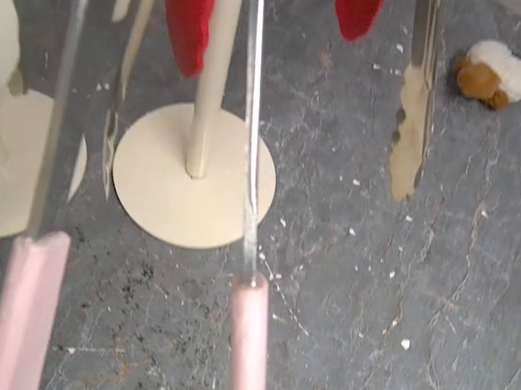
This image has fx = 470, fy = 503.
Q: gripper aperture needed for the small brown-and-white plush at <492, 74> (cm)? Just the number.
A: 6.8
